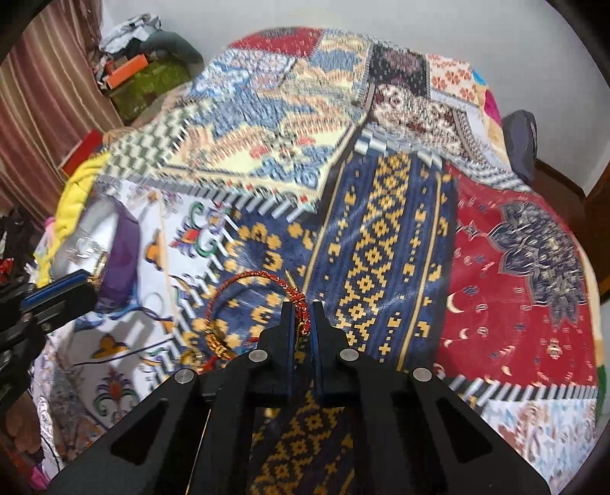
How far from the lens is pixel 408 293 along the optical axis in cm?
13.0

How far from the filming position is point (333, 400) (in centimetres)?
6.6

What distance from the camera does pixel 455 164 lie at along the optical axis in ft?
0.62

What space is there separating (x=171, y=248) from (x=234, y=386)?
13.9 centimetres

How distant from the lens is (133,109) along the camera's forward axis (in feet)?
3.60

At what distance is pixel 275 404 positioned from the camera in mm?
66

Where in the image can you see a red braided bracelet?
(259,281)

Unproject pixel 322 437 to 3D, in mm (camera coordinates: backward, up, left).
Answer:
(-98, -101, -14)

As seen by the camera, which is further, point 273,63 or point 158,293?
point 273,63

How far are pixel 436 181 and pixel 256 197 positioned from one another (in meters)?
0.13

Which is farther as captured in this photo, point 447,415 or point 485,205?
point 485,205

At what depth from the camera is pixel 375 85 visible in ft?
1.23

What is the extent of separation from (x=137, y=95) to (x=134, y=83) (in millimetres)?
95

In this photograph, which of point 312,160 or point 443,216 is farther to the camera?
point 312,160

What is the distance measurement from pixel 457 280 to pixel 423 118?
0.37 m

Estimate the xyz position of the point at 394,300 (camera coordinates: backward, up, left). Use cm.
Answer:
(-13.1, -2.9, -5.8)

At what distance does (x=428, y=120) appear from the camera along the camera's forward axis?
1.093 feet

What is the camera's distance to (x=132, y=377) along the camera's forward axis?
11.8 cm
